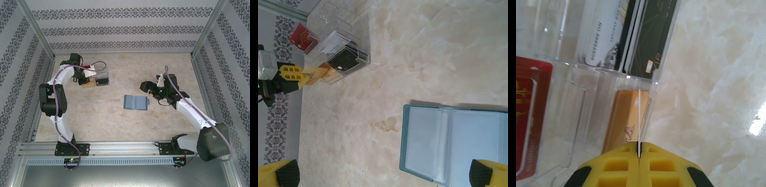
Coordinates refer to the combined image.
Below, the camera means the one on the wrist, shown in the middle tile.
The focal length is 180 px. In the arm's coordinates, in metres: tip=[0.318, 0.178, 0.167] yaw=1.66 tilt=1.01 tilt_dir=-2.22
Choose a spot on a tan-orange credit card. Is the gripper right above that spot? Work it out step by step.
Tan-orange credit card: at (313, 73)
Where the gripper would land: (488, 148)
Offset right in the image ≈ -0.338 m
Offset up in the image ≈ 0.153 m
Image right, in the arm's axes = (cos(yaw), sin(yaw)) = (cos(1.66), sin(1.66)) = (-0.089, 0.996)
Image up, in the arm's axes = (-sin(yaw), cos(yaw)) = (-0.996, -0.089)
Move = offset right · image right + offset up · image up = -0.338 · (-0.089, 0.996) + 0.153 · (-0.996, -0.089) = (-0.122, -0.350) m
Target = tip + move = (0.318, 0.178) + (-0.122, -0.350) = (0.196, -0.172) m
Length of the move = √((-0.122)² + (-0.350)²) = 0.371 m
Lined up (within 0.02 m)? 0.371 ≥ 0.02, so no
